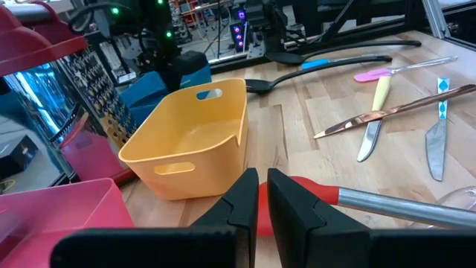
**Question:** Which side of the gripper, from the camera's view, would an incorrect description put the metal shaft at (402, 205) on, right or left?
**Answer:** Left

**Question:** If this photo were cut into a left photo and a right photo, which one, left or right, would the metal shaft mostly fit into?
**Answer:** Right

